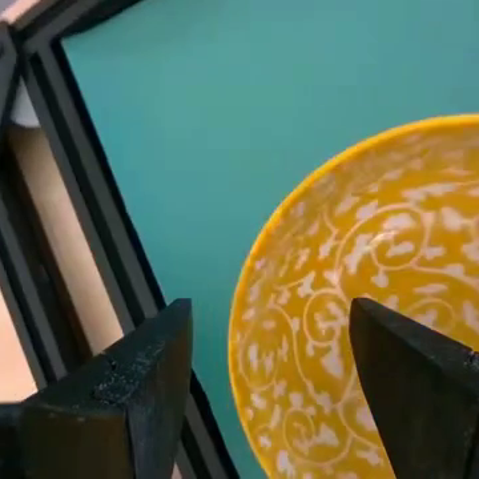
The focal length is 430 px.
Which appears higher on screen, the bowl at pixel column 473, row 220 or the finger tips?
In the picture, the bowl at pixel column 473, row 220 appears higher than the finger tips.

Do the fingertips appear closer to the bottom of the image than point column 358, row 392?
No.

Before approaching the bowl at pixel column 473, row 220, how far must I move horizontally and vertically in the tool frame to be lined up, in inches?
Shift 2.1 inches to the right and 0.9 inches up.

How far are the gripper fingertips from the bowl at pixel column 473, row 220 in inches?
Around 2.4 inches, I'd say.

